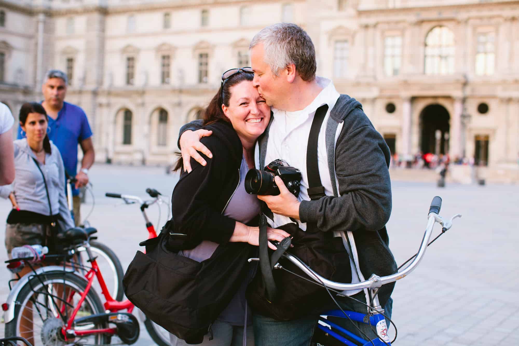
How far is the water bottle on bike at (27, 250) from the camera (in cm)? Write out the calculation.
Edges: (11, 252), (48, 250)
Real size ~ 25.0 cm
Size in the image = sqrt((48 - 11)**2 + (252 - 250)**2) = 37 px
Focal length ~ 560 px
Depth = focal length * real size / size in the image = 560 * 25.0 / 37 = 378.4 cm
